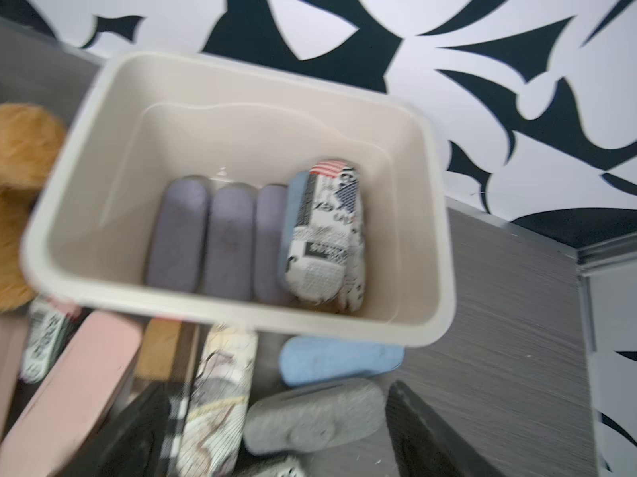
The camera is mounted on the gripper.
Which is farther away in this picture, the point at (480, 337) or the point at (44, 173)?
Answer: the point at (480, 337)
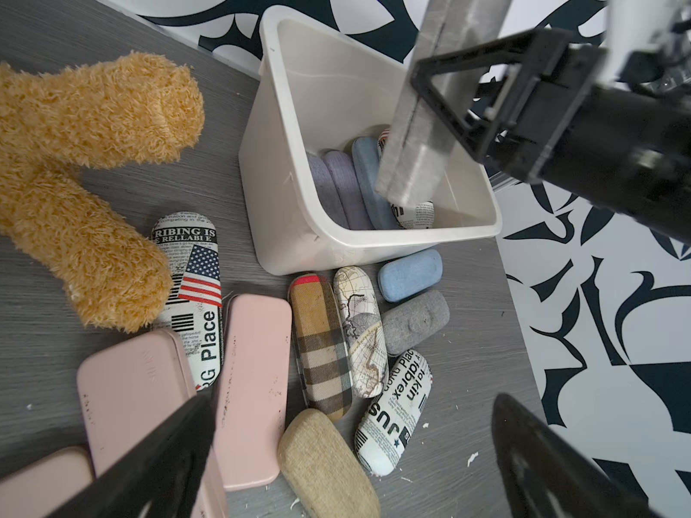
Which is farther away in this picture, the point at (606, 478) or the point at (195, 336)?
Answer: the point at (195, 336)
